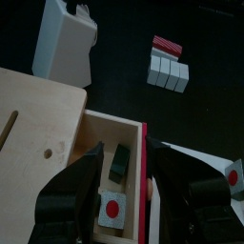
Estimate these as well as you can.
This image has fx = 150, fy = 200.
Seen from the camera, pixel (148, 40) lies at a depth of 399 millimetres.
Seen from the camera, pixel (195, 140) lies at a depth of 292 millimetres.
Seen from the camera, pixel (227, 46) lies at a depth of 429 millimetres.
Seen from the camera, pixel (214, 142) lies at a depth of 294 millimetres.
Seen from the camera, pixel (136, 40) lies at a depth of 394 millimetres.
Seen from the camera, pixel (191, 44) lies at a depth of 414 millimetres.
